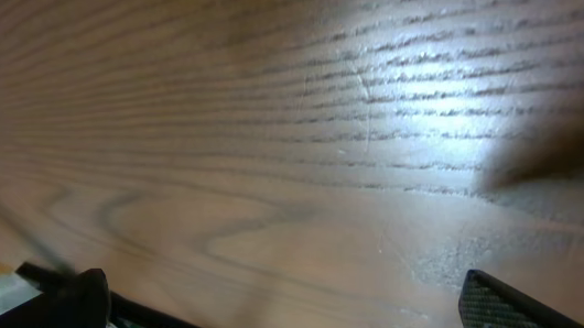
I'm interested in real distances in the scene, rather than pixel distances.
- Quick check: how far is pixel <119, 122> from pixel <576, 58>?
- About 0.159 m, straight-line.
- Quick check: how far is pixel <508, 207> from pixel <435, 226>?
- About 0.023 m, straight-line.
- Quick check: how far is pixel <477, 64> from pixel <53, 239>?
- About 0.433 m, straight-line.
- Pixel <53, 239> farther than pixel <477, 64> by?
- Close to 0.296 m.
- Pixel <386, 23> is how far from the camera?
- 0.082 m, roughly.
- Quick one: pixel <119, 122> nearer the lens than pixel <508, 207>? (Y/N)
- N
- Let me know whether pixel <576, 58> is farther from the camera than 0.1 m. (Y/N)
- N
